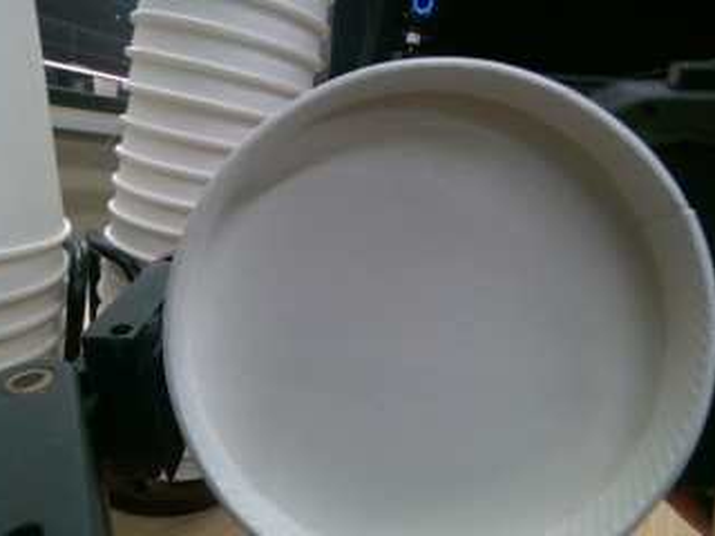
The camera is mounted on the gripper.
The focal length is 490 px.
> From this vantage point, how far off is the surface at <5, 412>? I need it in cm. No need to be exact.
6cm
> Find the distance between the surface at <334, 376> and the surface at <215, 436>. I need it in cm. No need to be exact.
2cm
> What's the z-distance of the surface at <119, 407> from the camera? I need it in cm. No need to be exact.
7cm
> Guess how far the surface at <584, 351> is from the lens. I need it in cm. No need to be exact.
8cm
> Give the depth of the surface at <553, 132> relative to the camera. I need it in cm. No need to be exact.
8cm
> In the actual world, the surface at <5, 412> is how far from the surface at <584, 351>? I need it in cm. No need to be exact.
8cm
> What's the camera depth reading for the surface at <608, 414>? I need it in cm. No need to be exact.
8cm
